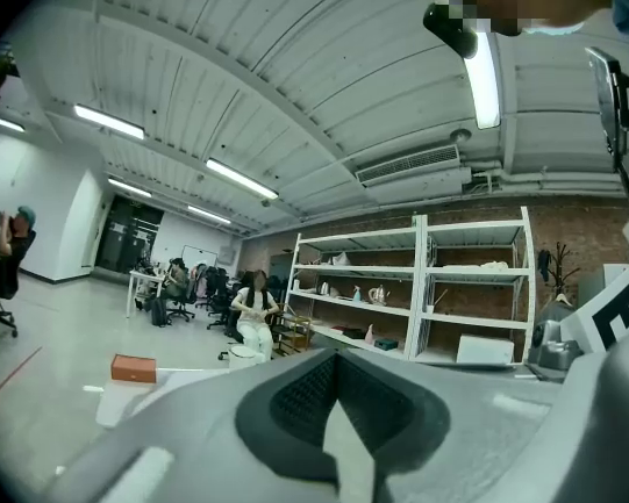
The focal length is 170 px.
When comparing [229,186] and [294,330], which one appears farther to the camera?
[229,186]

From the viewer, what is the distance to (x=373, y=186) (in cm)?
217.4

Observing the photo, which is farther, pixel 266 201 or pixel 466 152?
pixel 266 201

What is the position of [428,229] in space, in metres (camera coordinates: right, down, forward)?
(1.074, -0.225, 1.461)

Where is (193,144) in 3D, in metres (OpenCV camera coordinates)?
(-1.899, -1.665, 2.277)

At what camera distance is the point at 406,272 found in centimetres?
152.0

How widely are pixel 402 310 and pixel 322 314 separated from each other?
67.07 inches

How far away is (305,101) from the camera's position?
1.489 metres

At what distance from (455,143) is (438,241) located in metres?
1.048

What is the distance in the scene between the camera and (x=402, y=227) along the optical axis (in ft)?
7.517

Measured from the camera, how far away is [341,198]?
126.06 inches

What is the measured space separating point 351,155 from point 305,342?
2551 mm

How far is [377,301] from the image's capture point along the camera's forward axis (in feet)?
5.609

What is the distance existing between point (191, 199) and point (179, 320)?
9.877 feet

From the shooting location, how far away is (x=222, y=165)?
7.188ft

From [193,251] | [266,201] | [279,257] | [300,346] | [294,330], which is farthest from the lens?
[193,251]

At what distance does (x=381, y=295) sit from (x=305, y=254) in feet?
7.209

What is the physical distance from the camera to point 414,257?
205.3 centimetres

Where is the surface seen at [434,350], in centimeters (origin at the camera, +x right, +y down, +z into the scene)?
(129.0, 107.9, 148.2)

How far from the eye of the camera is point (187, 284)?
116.04 inches

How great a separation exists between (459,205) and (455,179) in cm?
42.7

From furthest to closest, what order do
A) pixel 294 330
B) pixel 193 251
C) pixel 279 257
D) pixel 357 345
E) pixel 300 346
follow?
1. pixel 193 251
2. pixel 279 257
3. pixel 300 346
4. pixel 294 330
5. pixel 357 345

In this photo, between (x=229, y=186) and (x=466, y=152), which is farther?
(x=229, y=186)
